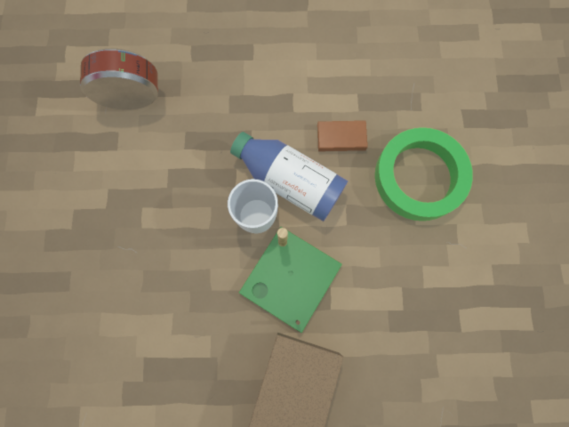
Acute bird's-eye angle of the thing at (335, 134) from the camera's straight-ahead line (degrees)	89
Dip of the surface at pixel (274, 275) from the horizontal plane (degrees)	0
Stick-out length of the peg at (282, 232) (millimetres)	63
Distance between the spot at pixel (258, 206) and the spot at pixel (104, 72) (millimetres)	222
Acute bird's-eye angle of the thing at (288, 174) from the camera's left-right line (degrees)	32
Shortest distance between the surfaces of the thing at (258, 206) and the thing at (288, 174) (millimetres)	8
